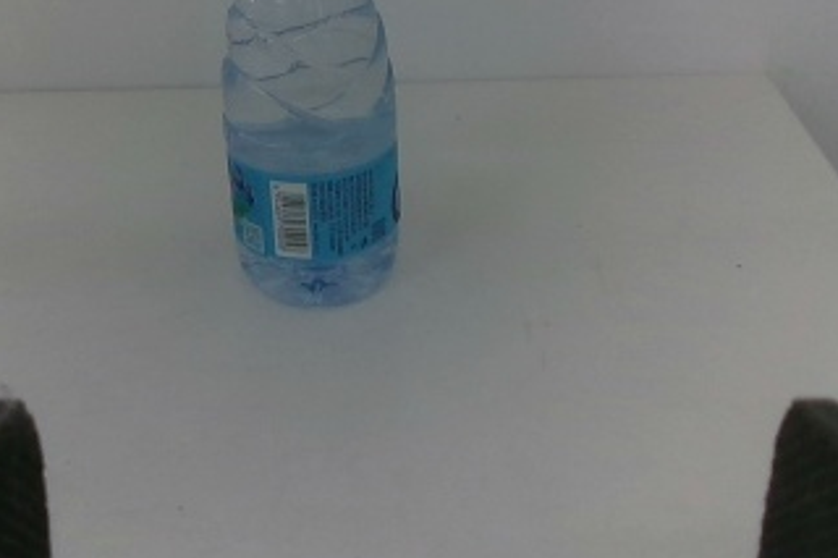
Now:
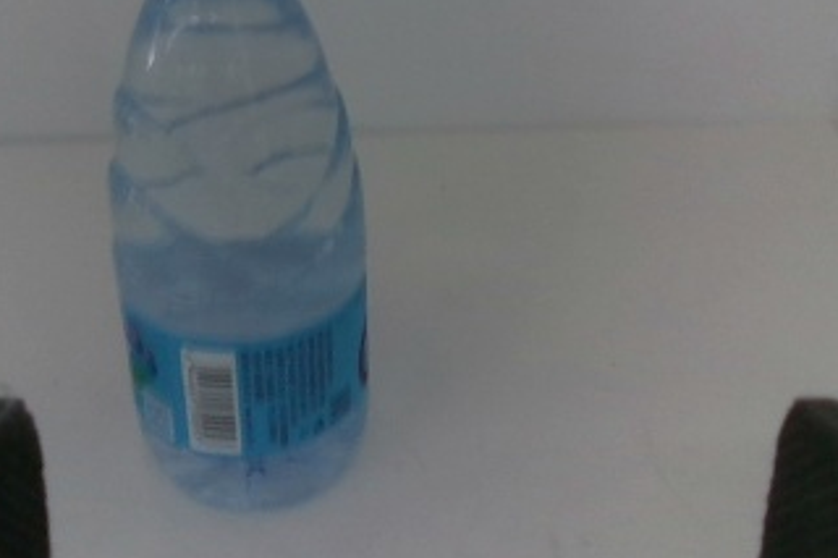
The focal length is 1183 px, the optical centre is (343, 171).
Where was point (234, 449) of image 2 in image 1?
[306, 254]
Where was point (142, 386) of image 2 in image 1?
[241, 216]
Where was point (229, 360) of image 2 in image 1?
[303, 188]
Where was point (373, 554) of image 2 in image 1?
[398, 335]
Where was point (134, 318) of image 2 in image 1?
[237, 165]
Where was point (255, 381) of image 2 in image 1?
[321, 203]
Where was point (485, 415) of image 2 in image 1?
[481, 259]
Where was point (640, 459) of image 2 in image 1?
[590, 286]
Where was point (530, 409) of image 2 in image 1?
[513, 256]
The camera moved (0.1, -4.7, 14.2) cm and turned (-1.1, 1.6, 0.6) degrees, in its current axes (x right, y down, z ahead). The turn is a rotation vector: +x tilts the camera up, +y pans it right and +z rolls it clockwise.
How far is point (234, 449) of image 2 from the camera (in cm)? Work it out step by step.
In image 1: (306, 254)
Lens distortion: small
Without the rotation = (306, 254) rotated by (1.1, -1.6, -0.6) degrees = (274, 232)
Disparity in y = 232 − 449 = -217 px
Pixels from centre = 232 − 171 = 61 px
Depth = (focal length × move down − pixels from centre × move ahead) / disparity = (1183 × (-4.7) − 61 × 14.2) / (-217) = (-5560.1 − 866.2) / (-217) = -6426.3 / (-217) = 29.6 cm
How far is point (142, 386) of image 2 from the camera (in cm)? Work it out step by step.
In image 1: (241, 216)
Lens distortion: small
Without the rotation = (241, 216) rotated by (1.1, -1.6, -0.6) degrees = (208, 195)
Disparity in y = 195 − 386 = -191 px
Pixels from centre = 195 − 171 = 24 px
Depth = (focal length × move down − pixels from centre × move ahead) / disparity = (1183 × (-4.7) − 24 × 14.2) / (-191) = (-5560.1 − 340.8) / (-191) = -5900.9 / (-191) = 30.9 cm
